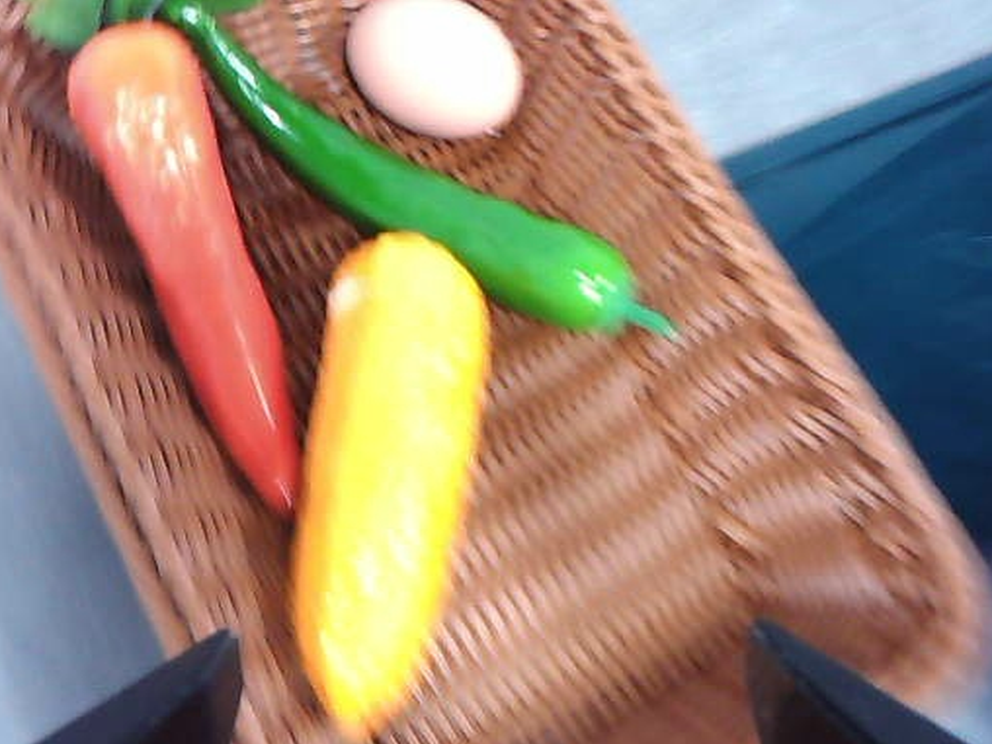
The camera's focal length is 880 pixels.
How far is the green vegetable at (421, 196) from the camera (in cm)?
27.8
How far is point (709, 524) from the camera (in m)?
0.293
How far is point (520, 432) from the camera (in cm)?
29.6
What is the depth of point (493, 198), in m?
0.287
